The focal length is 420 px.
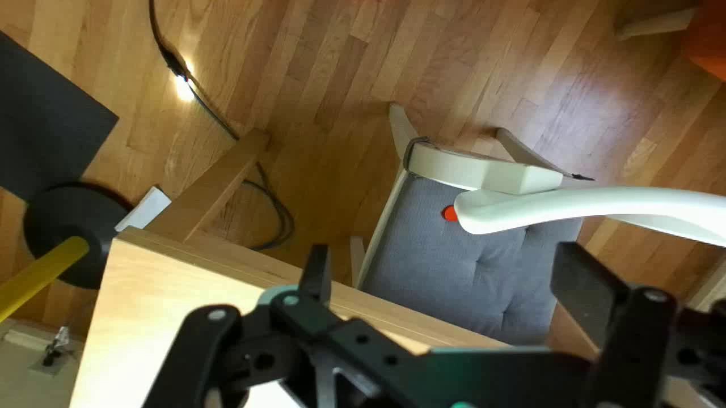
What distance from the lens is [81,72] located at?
114.9 cm

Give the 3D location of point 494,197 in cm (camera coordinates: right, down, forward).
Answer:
(10.5, -0.8, 34.3)

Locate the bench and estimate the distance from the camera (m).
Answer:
(159, 295), 0.497 m

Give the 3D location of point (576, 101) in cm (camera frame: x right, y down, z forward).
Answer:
(62.0, -31.1, 123.0)

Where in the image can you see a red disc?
[448, 213]

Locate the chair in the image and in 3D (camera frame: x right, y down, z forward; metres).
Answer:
[476,244], at (0.227, 0.078, 0.856)

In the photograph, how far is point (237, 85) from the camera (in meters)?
1.165

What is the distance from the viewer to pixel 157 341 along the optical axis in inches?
20.51

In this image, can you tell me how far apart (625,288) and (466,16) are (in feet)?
3.777

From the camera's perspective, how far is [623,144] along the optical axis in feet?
4.258

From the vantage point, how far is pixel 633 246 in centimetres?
149.4

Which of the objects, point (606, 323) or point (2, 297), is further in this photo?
point (2, 297)

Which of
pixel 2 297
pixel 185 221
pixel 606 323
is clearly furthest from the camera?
pixel 2 297

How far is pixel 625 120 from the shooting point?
1.264 meters

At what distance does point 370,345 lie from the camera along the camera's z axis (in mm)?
90

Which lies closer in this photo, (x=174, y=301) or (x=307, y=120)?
(x=174, y=301)

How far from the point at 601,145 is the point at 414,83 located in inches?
24.58

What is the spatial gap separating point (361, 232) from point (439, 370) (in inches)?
50.12

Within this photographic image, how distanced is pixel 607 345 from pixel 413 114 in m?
1.166

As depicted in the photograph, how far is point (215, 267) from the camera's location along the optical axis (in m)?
0.493
